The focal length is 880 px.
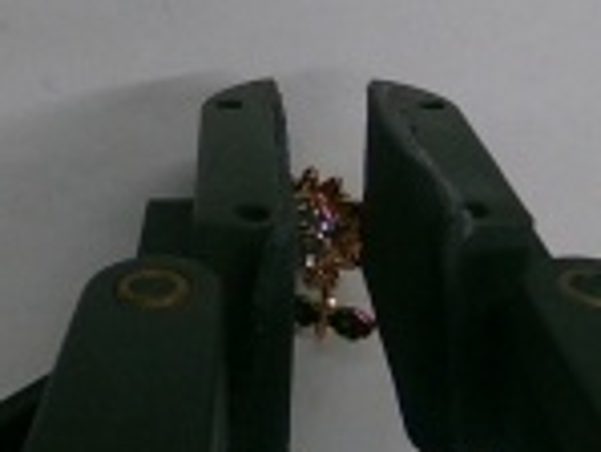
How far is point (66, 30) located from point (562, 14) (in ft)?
0.258

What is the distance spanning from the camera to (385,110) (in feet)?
0.312

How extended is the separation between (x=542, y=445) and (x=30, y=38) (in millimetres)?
76

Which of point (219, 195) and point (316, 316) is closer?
point (219, 195)

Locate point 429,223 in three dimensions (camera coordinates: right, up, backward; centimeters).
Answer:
(1.2, 0.0, -8.4)

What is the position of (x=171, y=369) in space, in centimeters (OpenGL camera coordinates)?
(-0.9, -1.0, -6.4)

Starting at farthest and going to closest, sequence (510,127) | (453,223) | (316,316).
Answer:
(510,127), (316,316), (453,223)

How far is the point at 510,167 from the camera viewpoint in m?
0.132

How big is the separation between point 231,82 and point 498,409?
57 millimetres

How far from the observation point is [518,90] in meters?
0.135

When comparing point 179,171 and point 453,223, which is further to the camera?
point 179,171

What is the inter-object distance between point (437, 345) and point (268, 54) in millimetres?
52

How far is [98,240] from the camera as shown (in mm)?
108

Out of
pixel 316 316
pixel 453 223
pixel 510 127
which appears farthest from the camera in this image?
pixel 510 127

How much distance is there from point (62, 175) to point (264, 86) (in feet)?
0.090

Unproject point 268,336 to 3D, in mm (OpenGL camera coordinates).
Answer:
(-3, -10, -82)

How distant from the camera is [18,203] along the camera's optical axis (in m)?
0.105

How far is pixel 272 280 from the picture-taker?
80 mm

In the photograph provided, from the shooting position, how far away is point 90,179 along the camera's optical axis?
0.109m

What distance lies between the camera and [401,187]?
0.296 feet

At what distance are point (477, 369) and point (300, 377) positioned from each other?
0.036m

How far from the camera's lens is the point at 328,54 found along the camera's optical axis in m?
0.123
